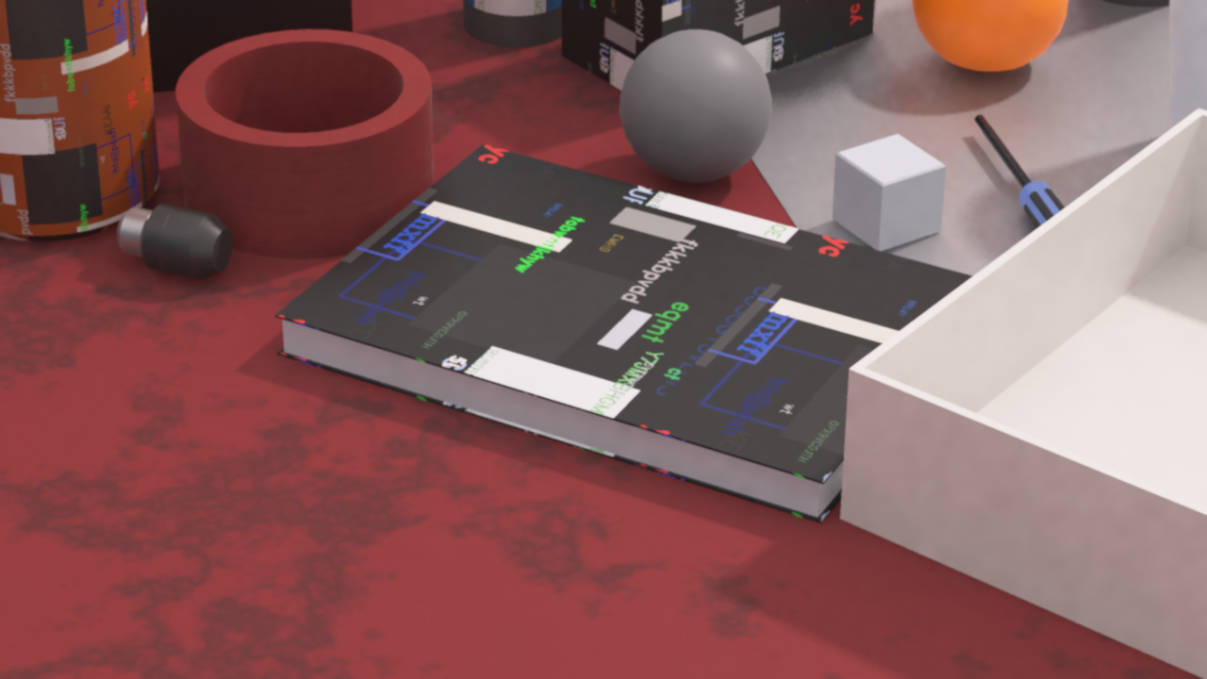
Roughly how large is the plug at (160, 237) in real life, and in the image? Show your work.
Physical size ≈ 4.3 cm
Edge pixels: (118, 228), (231, 252)
Size in pixels = sqrt((231 - 118)^2 + (252 - 228)^2) = 116 px
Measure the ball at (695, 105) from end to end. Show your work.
Physical size ≈ 5.8 cm
Edge pixels: (642, 52), (749, 160)
Size in pixels = sqrt((749 - 642)^2 + (160 - 52)^2) = 152 px
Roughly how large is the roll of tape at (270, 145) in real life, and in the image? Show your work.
Physical size ≈ 9.5 cm
Edge pixels: (180, 151), (432, 137)
Size in pixels = sqrt((432 - 180)^2 + (151 - 137)^2) = 252 px
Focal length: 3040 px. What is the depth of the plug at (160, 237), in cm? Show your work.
Depth = focal length * physical size / size in pixels = 3040 * 4.3 / 116 = 112.7 cm
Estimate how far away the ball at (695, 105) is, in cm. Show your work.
Depth = focal length * physical size / size in pixels = 3040 * 5.8 / 152 = 116.0 cm
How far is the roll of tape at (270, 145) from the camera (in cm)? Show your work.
Depth = focal length * physical size / size in pixels = 3040 * 9.5 / 252 = 114.6 cm
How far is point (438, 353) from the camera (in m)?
1.057
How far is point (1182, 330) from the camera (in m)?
1.099
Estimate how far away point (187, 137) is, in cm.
114.6
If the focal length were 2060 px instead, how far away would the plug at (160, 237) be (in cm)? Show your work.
Depth = focal length * physical size / size in pixels = 2060 * 4.3 / 116 = 76.4 cm
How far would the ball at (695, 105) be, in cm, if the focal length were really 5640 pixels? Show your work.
Depth = focal length * physical size / size in pixels = 5640 * 5.8 / 152 = 215.2 cm
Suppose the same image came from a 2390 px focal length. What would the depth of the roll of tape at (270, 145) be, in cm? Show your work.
Depth = focal length * physical size / size in pixels = 2390 * 9.5 / 252 = 90.1 cm
